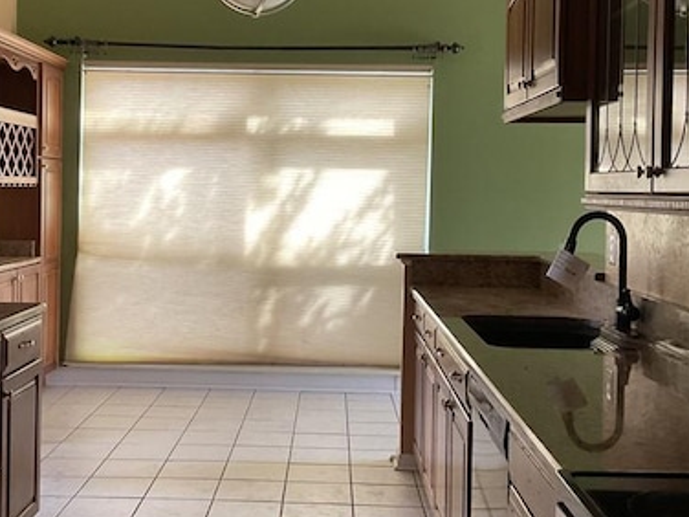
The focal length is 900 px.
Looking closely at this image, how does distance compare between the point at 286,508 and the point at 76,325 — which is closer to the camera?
the point at 286,508

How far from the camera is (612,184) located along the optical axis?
2.51 m

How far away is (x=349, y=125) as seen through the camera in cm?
607

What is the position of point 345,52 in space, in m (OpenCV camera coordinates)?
(0.01, -1.38, 6.00)

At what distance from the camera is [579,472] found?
4.90ft

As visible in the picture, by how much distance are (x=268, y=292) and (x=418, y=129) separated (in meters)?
1.50

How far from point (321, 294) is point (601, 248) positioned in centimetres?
189

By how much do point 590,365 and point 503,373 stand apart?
31 centimetres

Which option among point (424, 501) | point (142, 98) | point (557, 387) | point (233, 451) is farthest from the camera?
point (142, 98)

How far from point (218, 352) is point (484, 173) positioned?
2.17 metres

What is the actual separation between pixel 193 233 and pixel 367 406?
1645 millimetres

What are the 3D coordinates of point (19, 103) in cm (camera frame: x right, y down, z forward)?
(-209, -99, 566)

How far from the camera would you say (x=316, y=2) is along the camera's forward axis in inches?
236

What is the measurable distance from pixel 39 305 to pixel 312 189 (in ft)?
9.55

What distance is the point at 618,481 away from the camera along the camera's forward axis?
1.45m

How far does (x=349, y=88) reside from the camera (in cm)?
605

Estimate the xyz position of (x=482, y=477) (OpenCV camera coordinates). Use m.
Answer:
(0.35, 0.55, 2.33)

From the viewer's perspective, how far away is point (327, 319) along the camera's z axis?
6.14m

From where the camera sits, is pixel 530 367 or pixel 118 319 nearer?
pixel 530 367

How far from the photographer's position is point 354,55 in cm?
601

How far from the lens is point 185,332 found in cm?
615

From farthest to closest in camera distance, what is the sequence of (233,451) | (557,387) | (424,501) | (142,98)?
1. (142,98)
2. (233,451)
3. (424,501)
4. (557,387)

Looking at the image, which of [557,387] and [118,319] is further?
[118,319]
